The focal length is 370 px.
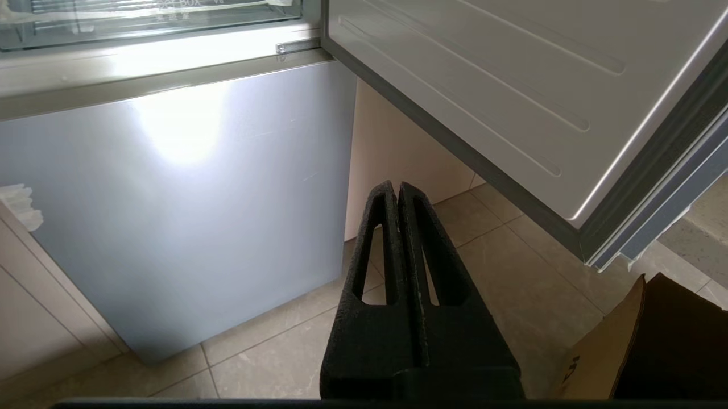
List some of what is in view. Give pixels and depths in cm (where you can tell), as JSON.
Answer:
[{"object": "open door", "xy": [512, 96], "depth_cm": 37.9}, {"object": "bottom door panel", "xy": [182, 199], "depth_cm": 72.9}, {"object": "cardboard box", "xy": [654, 341]}]

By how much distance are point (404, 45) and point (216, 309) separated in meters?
0.859

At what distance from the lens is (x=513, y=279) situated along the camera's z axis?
1.375m

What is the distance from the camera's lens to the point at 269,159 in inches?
30.73

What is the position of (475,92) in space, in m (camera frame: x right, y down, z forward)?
(0.126, -0.128, 0.417)

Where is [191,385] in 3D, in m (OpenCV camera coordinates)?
(-0.483, 0.504, 1.030)

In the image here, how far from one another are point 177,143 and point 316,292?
2.453ft

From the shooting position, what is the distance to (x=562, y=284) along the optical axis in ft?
4.524

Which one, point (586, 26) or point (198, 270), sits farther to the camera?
point (198, 270)

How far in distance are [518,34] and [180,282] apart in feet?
2.806

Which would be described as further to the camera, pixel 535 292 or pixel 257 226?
pixel 535 292

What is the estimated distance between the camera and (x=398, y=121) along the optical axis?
102.6 cm

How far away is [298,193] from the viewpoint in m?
0.893

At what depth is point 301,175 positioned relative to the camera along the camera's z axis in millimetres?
861

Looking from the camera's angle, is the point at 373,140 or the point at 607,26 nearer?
the point at 607,26

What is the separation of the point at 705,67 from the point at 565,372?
1.077 metres

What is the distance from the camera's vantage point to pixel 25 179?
0.557 m

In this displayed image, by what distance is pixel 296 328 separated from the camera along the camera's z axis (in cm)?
116.7
